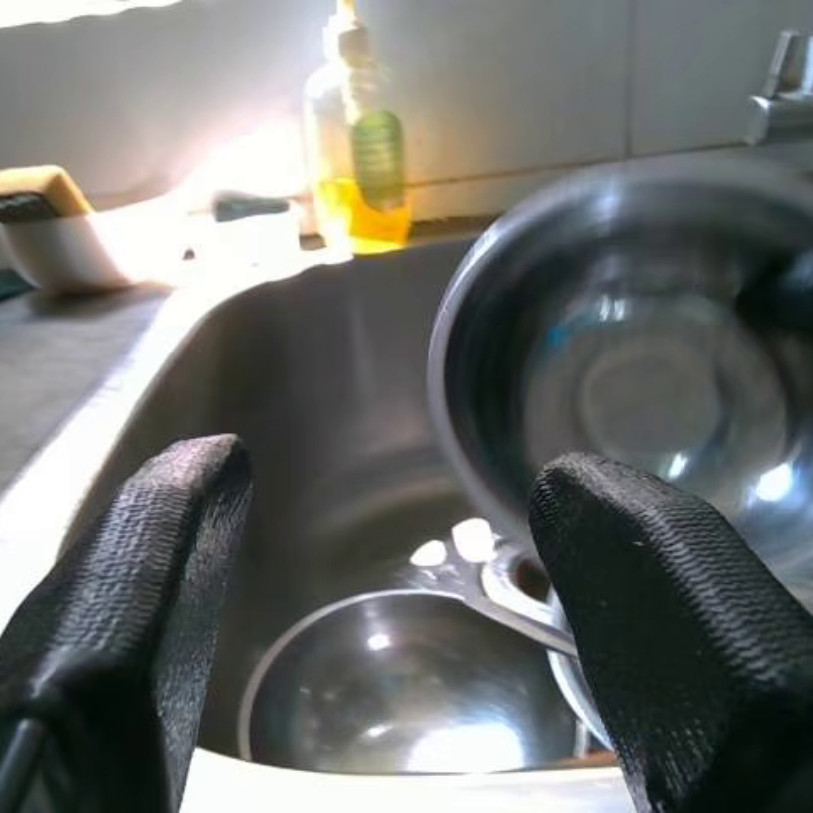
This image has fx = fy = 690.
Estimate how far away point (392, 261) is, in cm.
51.7
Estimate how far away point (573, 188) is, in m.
0.202
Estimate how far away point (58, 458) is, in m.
0.253
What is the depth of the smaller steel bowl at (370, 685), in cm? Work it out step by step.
True span ≈ 13.4 cm
Endpoints: (261, 685), (554, 685)
Apparent span = 554 - 261 = 293 px
Depth = focal length * true span / apparent span = 690 * 13.4 / 293 = 31.6 cm
